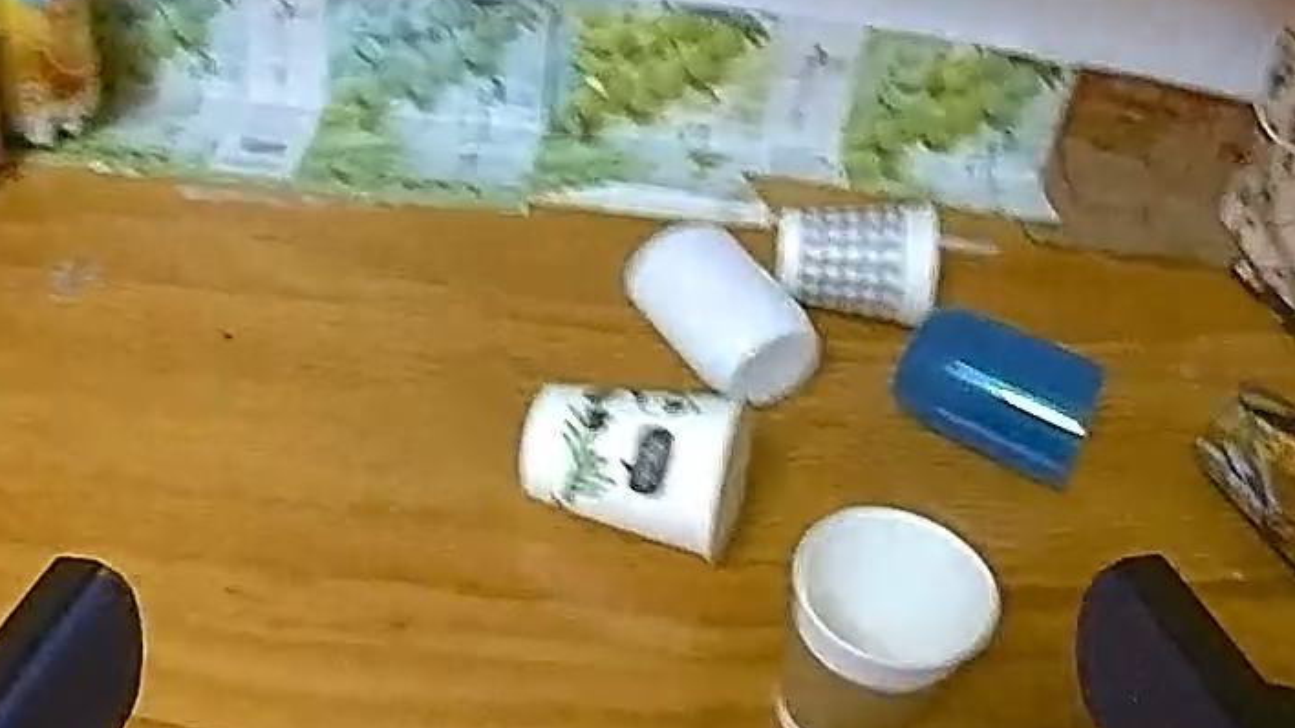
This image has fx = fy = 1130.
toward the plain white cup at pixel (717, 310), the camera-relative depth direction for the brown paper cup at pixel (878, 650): farther
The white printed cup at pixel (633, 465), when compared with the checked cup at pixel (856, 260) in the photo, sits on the left.
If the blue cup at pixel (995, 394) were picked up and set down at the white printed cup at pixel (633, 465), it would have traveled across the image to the left.
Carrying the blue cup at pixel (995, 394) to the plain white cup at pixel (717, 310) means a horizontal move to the left in the frame.
